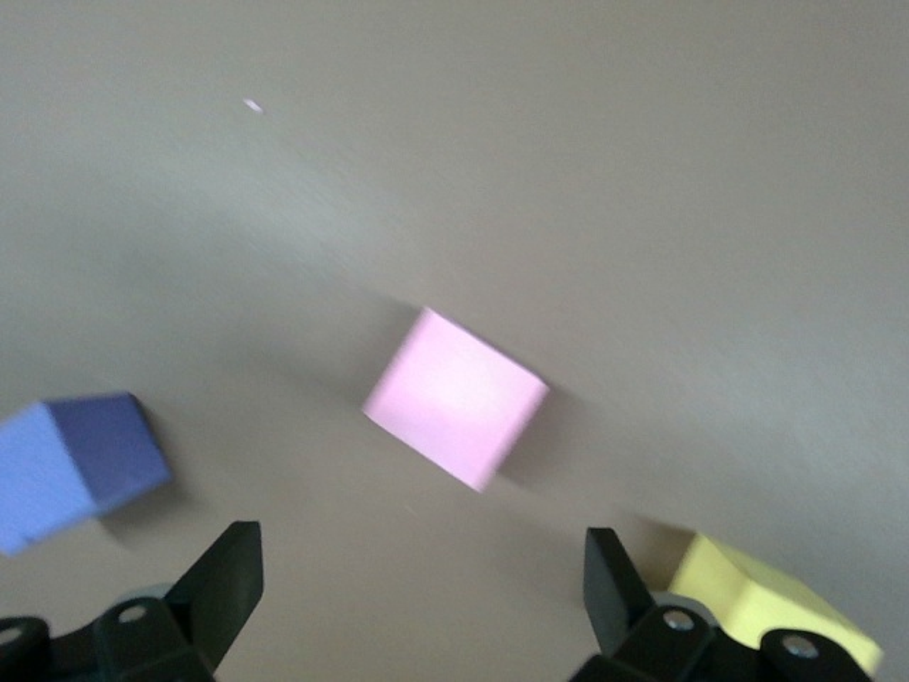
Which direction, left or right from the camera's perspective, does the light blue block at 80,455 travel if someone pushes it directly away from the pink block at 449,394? left
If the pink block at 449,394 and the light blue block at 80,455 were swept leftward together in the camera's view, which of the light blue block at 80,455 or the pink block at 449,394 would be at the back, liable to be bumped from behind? the pink block
